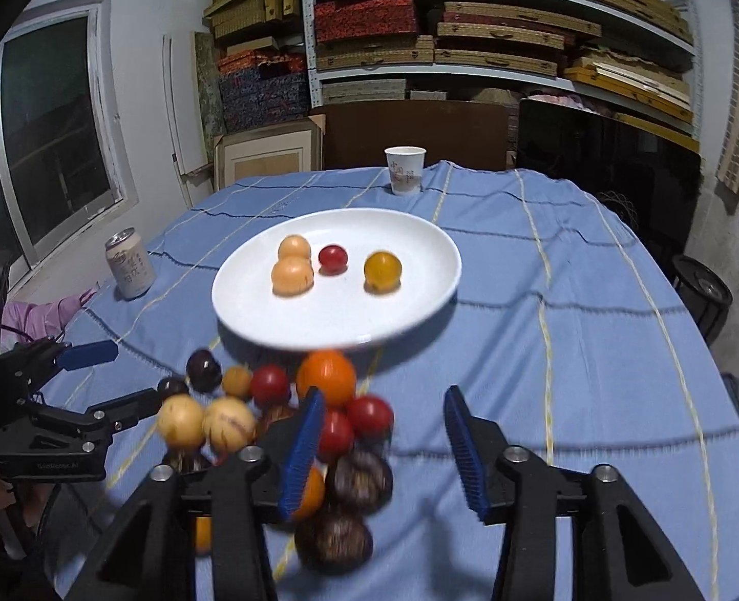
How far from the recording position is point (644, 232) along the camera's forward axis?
3.400 ft

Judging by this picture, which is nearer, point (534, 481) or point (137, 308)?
point (534, 481)

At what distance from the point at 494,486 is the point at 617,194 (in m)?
1.512

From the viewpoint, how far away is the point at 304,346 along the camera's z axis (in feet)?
0.728

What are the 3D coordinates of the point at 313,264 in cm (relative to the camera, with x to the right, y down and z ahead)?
(-6.7, -4.3, 36.9)

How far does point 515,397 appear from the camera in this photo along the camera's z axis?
0.207 metres

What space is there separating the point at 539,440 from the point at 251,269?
1.116 ft

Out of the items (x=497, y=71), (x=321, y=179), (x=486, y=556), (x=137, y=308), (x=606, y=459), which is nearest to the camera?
(x=486, y=556)

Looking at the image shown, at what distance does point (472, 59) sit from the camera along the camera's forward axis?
993mm

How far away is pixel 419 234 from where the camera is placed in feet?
1.218

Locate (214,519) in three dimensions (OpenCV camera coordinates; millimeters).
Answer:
(-34, 46, 49)

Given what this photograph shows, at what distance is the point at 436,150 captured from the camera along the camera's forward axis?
1259mm

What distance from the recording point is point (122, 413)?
0.131 m

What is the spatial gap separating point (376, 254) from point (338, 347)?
0.118 m

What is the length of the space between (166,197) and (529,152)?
1.695 meters

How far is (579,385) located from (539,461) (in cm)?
19.2

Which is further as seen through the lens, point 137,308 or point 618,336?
point 137,308

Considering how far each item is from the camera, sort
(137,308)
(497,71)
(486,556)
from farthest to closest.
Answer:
(497,71)
(137,308)
(486,556)

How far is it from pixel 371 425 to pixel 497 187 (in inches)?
21.62

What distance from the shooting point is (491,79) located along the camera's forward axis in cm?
107.9

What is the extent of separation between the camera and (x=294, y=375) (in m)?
0.249

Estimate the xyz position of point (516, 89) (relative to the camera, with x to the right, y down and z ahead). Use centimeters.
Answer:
(64.7, -97.2, 108.3)

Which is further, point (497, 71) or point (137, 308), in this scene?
point (497, 71)
